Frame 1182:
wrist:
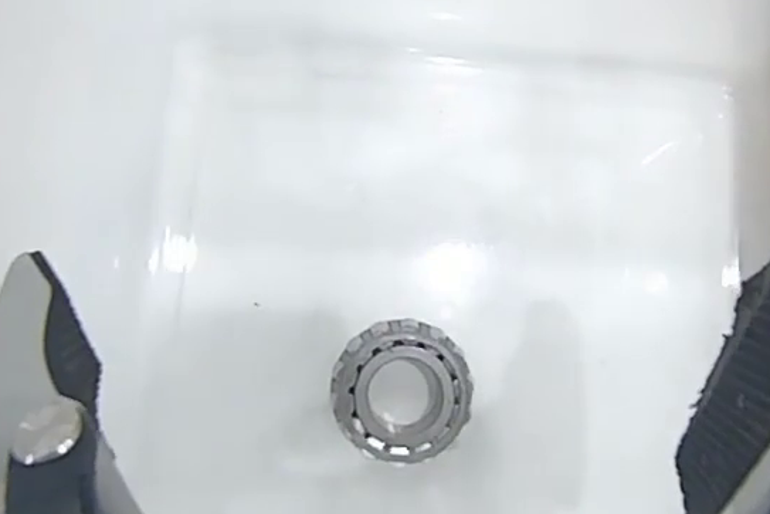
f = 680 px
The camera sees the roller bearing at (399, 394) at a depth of 179 millimetres.
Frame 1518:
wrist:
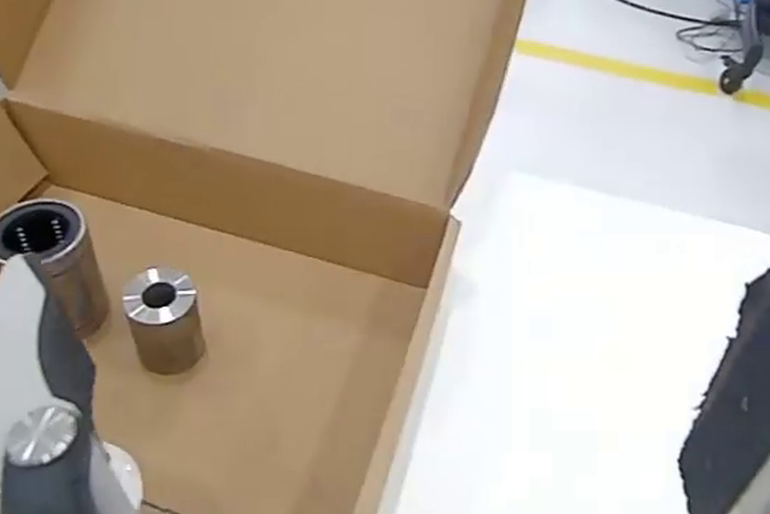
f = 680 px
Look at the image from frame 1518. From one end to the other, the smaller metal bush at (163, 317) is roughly 62 millimetres.
